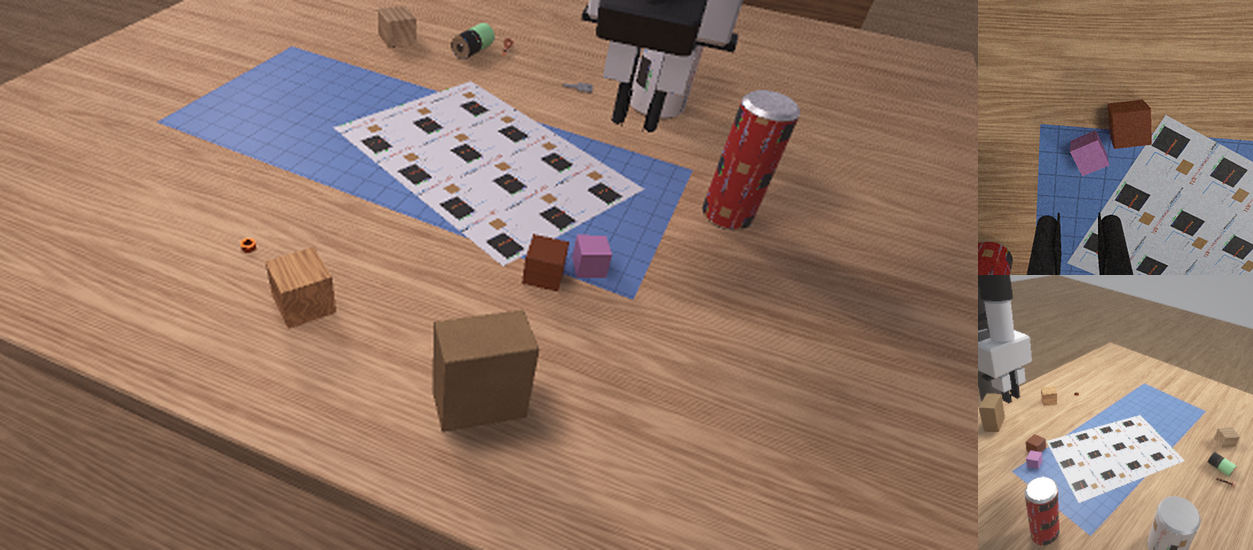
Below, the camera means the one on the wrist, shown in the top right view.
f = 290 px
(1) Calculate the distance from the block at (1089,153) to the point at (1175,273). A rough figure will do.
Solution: It comes to 0.21 metres.
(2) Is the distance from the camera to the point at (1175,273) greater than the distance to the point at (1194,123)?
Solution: Yes
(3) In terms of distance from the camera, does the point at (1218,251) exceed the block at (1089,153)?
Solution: Yes
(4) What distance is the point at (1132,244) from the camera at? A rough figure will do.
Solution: 0.34 metres, roughly.
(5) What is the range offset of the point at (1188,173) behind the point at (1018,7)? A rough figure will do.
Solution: The gap is 0.08 metres.
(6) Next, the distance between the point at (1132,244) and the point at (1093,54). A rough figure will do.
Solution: About 0.22 metres.
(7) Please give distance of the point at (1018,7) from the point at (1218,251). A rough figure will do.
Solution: 0.34 metres
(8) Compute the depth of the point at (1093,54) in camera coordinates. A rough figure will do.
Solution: I'd say 0.26 metres.
